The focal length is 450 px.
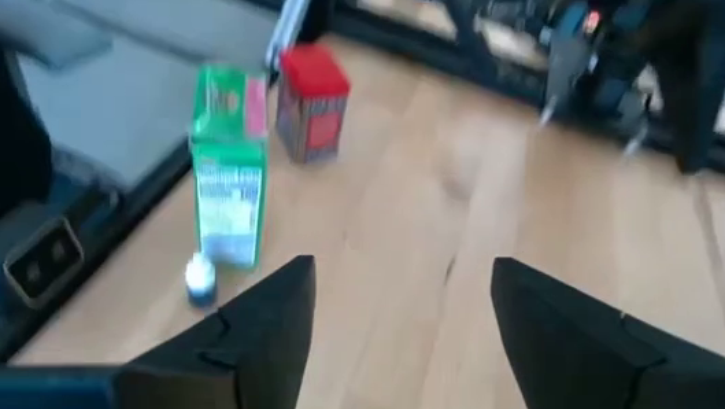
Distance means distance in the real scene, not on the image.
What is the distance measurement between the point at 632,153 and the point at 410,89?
273 millimetres

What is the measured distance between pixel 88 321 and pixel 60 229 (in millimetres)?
61

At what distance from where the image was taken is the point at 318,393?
0.280 m

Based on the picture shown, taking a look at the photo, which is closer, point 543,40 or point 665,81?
point 665,81

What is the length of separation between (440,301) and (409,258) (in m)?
0.043

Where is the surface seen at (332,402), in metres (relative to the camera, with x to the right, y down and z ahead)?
(-0.019, 0.123, 0.278)

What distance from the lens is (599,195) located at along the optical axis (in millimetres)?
459

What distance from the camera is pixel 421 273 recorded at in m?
0.354

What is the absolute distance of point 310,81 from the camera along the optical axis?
0.358 meters

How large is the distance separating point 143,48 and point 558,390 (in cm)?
201.9

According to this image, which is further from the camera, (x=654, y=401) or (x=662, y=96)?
(x=662, y=96)

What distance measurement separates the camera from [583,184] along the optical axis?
18.38 inches

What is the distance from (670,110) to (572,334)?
0.643 feet

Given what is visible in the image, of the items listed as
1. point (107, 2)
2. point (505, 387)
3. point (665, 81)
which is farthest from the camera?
point (107, 2)

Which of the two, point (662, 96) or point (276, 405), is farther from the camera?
point (662, 96)

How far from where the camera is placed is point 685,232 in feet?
1.458

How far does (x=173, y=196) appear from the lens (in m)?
0.365

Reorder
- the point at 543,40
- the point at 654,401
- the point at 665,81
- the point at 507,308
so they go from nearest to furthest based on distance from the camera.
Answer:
the point at 654,401
the point at 507,308
the point at 665,81
the point at 543,40

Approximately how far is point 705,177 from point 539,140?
0.676 ft

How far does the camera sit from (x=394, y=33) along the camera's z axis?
0.583 meters

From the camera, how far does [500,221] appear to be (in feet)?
1.337

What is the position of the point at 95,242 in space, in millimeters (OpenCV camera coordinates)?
(-184, 26, 308)

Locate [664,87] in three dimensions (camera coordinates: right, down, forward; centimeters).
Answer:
(15.1, -5.9, 21.9)
